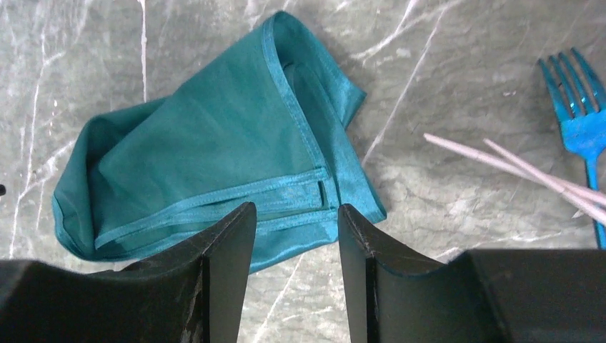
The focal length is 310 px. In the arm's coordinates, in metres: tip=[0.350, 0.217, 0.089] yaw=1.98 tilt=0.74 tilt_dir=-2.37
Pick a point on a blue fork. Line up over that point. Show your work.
Blue fork: at (579, 105)
Going straight down, the gripper lands at: (331, 180)
Gap right in the image ~ 0.137 m
Gap up in the image ~ 0.050 m
Image right, in the arm's axes = (cos(yaw), sin(yaw)) = (cos(1.98), sin(1.98)) = (-0.398, 0.917)
Image up, in the arm's axes = (-sin(yaw), cos(yaw)) = (-0.917, -0.398)
Move = gap right * image right + gap up * image up = 0.137 * (-0.398, 0.917) + 0.050 * (-0.917, -0.398) = (-0.100, 0.106) m
New position = tip + move = (0.350, 0.217) + (-0.100, 0.106) = (0.250, 0.323) m
Length of the move = sqrt((-0.100)**2 + 0.106**2) = 0.146 m
Lined up to begin with (within 0.02 m)? 0.146 >= 0.02, so no
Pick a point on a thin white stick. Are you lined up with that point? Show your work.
Thin white stick: at (586, 206)
Going straight down, the gripper lands at: (331, 180)
Gap right in the image ~ 0.146 m
Gap up in the image ~ -0.007 m
Image right, in the arm's axes = (cos(yaw), sin(yaw)) = (cos(1.98), sin(1.98)) = (-0.398, 0.917)
Image up, in the arm's axes = (-sin(yaw), cos(yaw)) = (-0.917, -0.398)
Move = gap right * image right + gap up * image up = 0.146 * (-0.398, 0.917) + (-0.007) * (-0.917, -0.398) = (-0.052, 0.137) m
New position = tip + move = (0.350, 0.217) + (-0.052, 0.137) = (0.298, 0.354) m
Length of the move = sqrt((-0.052)**2 + 0.137**2) = 0.147 m
Lined up (within 0.02 m)? 0.147 >= 0.02, so no
